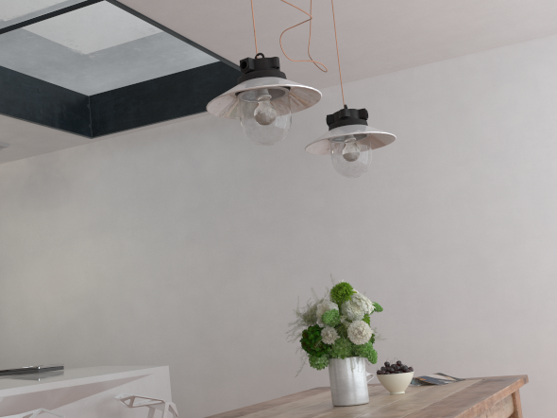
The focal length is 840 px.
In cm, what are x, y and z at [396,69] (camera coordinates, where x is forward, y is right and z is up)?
(514, 70, 84)

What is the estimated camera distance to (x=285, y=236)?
5372 millimetres

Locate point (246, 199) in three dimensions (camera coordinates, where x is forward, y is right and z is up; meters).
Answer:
(5.51, -0.21, 0.06)

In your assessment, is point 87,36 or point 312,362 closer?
point 312,362

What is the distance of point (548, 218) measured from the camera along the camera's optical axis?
4736 mm

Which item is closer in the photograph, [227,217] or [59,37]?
[59,37]

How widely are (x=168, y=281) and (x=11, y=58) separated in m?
1.79

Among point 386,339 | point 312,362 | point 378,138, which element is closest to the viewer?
point 312,362

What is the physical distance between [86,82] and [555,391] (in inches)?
138

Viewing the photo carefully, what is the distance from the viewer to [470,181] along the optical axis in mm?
4930

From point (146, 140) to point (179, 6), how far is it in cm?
218

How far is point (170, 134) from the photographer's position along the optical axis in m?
5.80

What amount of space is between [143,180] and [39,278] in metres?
1.15

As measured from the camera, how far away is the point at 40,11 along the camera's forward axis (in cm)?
440

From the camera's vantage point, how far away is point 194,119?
5.73m

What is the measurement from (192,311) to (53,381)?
159cm

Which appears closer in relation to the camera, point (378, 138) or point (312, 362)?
point (312, 362)

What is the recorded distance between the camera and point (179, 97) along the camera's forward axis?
563cm

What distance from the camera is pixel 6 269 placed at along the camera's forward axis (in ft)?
20.7

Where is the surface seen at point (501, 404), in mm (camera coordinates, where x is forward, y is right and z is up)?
(3271, 860, -754)

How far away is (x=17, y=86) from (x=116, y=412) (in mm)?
2161

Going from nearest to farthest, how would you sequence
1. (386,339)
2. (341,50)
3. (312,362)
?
(312,362) → (341,50) → (386,339)

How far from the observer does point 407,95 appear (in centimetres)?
513
